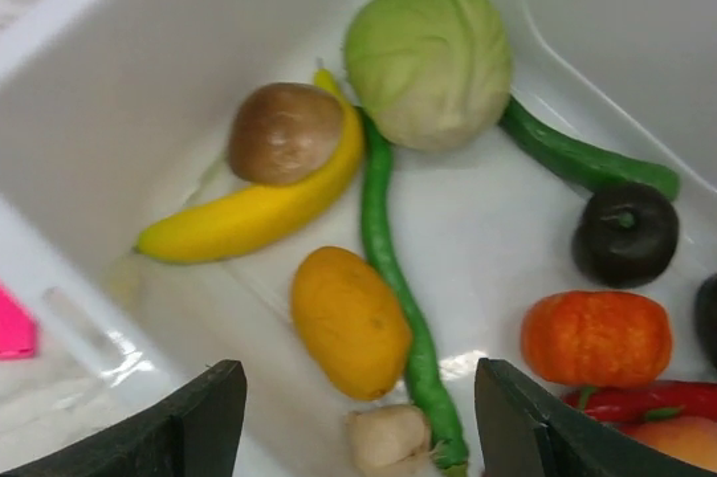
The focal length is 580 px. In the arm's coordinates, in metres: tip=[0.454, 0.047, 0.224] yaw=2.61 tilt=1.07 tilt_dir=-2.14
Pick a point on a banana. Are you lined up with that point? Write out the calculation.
Banana: pixel (220, 229)
Where the gripper would land, going straight down: (347, 393)
Offset right in the picture ≈ -0.074 m
Offset up in the picture ≈ 0.094 m
Picture right, in the arm's axes = (cos(yaw), sin(yaw)) = (cos(2.61), sin(2.61)) = (-0.862, 0.507)
Picture up, in the arm's axes = (-sin(yaw), cos(yaw)) = (-0.507, -0.862)
Move = offset right × picture right + offset up × picture up = -0.074 × (-0.862, 0.507) + 0.094 × (-0.507, -0.862) = (0.016, -0.119) m
New position = tip + move = (0.454, 0.047) + (0.016, -0.119) = (0.470, -0.072) m
Length of the move = √(0.016² + (-0.119)²) = 0.120 m
Lined up (within 0.02 m)? 0.120 ≥ 0.02, so no
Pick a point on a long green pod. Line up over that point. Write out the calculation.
Long green pod: pixel (431, 399)
Where the gripper would land, going straight down: (347, 393)
Offset right in the picture ≈ 0.050 m
Offset up in the picture ≈ -0.003 m
Picture right, in the arm's axes = (cos(yaw), sin(yaw)) = (cos(2.61), sin(2.61)) = (-0.862, 0.507)
Picture up, in the arm's axes = (-sin(yaw), cos(yaw)) = (-0.507, -0.862)
Move = offset right × picture right + offset up × picture up = 0.050 × (-0.862, 0.507) + (-0.003) × (-0.507, -0.862) = (-0.042, 0.028) m
New position = tip + move = (0.454, 0.047) + (-0.042, 0.028) = (0.412, 0.075) m
Length of the move = √((-0.042)² + 0.028²) = 0.050 m
Already lined up (within 0.02 m)? 0.050 ≥ 0.02, so no
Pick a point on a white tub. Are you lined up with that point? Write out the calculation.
White tub: pixel (689, 70)
Where the gripper would land, going straight down: (347, 393)
Offset right in the picture ≈ 0.181 m
Offset up in the picture ≈ 0.169 m
Picture right, in the arm's axes = (cos(yaw), sin(yaw)) = (cos(2.61), sin(2.61)) = (-0.862, 0.507)
Picture up, in the arm's axes = (-sin(yaw), cos(yaw)) = (-0.507, -0.862)
Move = offset right × picture right + offset up × picture up = 0.181 × (-0.862, 0.507) + 0.169 × (-0.507, -0.862) = (-0.242, -0.054) m
New position = tip + move = (0.454, 0.047) + (-0.242, -0.054) = (0.212, -0.007) m
Length of the move = √((-0.242)² + (-0.054)²) = 0.248 m
Lined up (within 0.02 m)? 0.248 ≥ 0.02, so no
